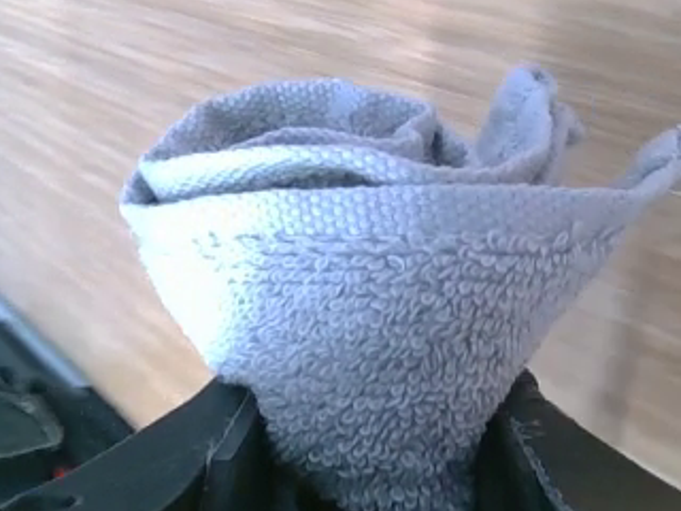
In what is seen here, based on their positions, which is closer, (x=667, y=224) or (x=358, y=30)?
(x=667, y=224)

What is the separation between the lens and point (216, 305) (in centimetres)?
10.3

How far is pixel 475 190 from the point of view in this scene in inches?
3.58

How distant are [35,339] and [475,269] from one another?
47.3 cm

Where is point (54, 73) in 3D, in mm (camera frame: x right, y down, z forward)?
(-144, -92, 428)

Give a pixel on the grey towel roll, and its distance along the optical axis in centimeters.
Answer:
(367, 245), 9.3 centimeters

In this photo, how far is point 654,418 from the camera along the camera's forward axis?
0.194 meters

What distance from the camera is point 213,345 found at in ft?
0.350

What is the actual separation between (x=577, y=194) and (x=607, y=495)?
1.34 inches

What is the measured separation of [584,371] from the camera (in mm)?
208

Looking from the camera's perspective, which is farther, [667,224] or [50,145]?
[50,145]

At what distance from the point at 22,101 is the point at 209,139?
1.263 ft

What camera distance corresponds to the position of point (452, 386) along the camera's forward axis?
0.101 meters

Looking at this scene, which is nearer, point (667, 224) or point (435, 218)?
point (435, 218)

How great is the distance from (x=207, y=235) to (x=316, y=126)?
3.4 centimetres

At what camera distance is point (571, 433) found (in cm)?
9.6

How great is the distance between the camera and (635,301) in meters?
0.193

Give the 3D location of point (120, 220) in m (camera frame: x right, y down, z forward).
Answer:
(-0.103, -0.016, 0.398)
